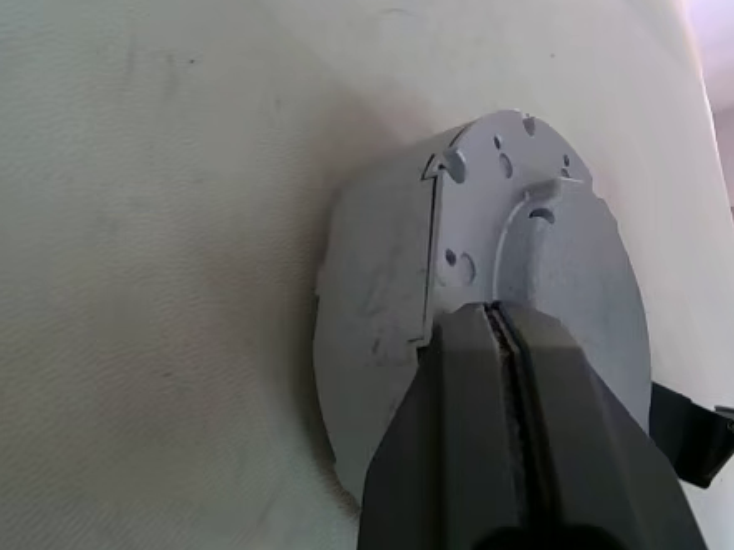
(1) The spot at pixel x=272, y=349: more than 5 centimetres from the lens or not? (yes/no)
Solution: yes
(2) Determine whether the spot at pixel x=80, y=520 is positioned farther from the camera than the spot at pixel x=565, y=195. (yes/no)
Solution: no
(3) Out of the spot at pixel x=115, y=30 and the spot at pixel x=383, y=500, which is closer in?
Solution: The spot at pixel x=383, y=500 is the nearer one.
